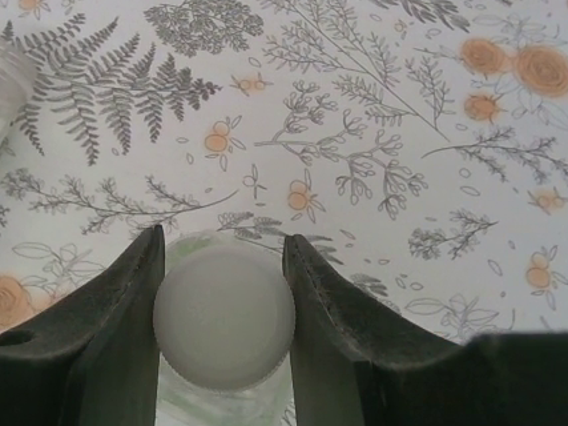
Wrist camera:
### Suppose someone stood far beyond both objects, looking straight back toward the camera. Which would be farther from them, the green-tinted bottle at x=221, y=413 or the white bottle cap at x=224, y=316?
[A] the green-tinted bottle
[B] the white bottle cap
B

### Assuming the white bottle cap at x=224, y=316 and the green-tinted bottle at x=221, y=413 were identical in real size, which would cover more pixels, the green-tinted bottle at x=221, y=413 or the white bottle cap at x=224, y=316?
[A] the green-tinted bottle
[B] the white bottle cap
B

